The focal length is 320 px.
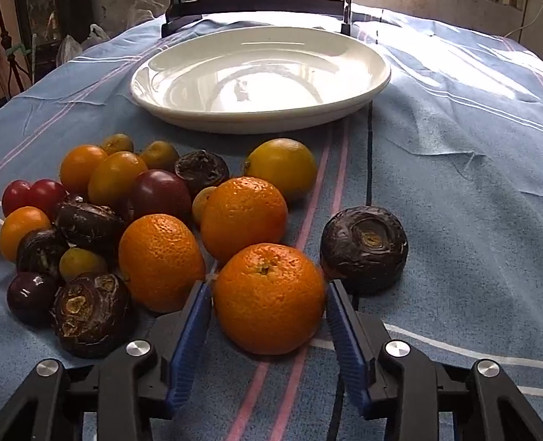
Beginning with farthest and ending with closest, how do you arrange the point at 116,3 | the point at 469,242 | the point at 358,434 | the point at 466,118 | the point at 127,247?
the point at 116,3 → the point at 466,118 → the point at 469,242 → the point at 127,247 → the point at 358,434

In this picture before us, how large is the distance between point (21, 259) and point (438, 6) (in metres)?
1.349

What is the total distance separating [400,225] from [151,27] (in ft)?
2.121

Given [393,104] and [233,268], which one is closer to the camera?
[233,268]

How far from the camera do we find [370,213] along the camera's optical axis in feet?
0.501

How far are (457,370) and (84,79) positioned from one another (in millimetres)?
513

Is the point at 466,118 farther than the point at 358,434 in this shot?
Yes

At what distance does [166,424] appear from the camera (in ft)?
0.313

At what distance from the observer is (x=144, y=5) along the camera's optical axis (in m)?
1.095

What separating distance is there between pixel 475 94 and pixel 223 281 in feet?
1.240

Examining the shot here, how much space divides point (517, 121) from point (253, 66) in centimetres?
31.8

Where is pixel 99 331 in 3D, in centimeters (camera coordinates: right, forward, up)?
(-7.1, 11.1, -4.7)

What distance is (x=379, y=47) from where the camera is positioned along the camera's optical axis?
390 millimetres

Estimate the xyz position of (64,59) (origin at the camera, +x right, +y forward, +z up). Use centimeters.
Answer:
(-88.7, 100.7, 67.6)

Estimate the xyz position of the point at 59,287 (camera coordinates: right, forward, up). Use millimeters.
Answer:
(-104, 128, -34)

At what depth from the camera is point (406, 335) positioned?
12.1 cm

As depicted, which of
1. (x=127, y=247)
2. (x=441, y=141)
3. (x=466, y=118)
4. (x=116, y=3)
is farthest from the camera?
(x=116, y=3)

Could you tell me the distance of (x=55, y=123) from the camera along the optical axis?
0.293 m

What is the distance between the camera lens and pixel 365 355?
7.7cm

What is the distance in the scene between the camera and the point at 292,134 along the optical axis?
24.3 centimetres

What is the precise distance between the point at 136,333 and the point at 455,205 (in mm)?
196

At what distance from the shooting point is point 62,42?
987mm

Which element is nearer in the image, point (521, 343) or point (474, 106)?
point (521, 343)
